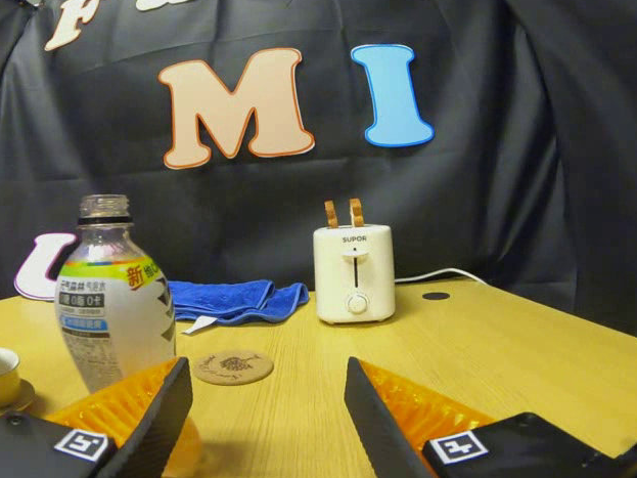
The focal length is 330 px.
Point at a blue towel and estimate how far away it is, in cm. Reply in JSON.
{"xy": [236, 302], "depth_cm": 60.8}
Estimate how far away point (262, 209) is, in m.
0.766
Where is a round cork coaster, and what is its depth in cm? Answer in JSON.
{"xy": [236, 365], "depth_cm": 36.6}
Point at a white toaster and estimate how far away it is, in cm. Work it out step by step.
Pixel: (350, 248)
Endpoints: (314, 275), (392, 271)
Apparent size = √((392 − 314)² + (275 − 271)²) = 78 px
Real size ≈ 12.2 cm
Depth = focal length × real size ÷ apparent size = 330 × 12.2 ÷ 78 = 51.6 cm
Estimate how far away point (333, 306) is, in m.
0.491
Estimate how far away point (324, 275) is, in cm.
50.1
